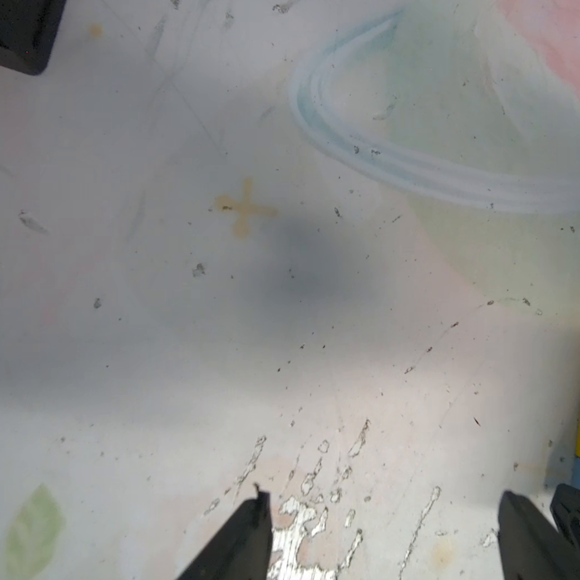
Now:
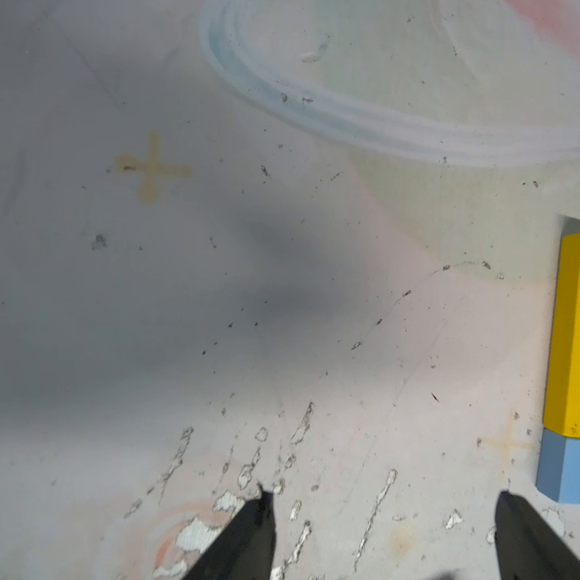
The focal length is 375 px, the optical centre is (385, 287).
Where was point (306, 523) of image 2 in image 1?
[359, 531]
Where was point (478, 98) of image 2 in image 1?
[522, 151]
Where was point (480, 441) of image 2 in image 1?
[517, 465]
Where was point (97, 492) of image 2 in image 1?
[183, 490]
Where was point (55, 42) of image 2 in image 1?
[176, 102]
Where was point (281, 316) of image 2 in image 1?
[345, 341]
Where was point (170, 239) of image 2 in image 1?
[257, 269]
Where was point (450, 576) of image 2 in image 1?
out of view
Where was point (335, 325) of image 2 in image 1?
[391, 351]
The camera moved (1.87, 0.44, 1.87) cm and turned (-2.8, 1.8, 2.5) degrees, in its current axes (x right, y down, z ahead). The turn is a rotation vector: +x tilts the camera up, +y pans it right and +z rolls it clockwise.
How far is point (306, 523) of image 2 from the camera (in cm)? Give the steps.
Match in image 1: (359, 531)
Lens distortion: small, but non-square pixels can throw off triangulation
Depth by eye ≈ 15.0 cm
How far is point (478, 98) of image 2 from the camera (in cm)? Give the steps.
Match in image 1: (522, 151)
Lens distortion: small, but non-square pixels can throw off triangulation
Depth by eye ≈ 17.6 cm
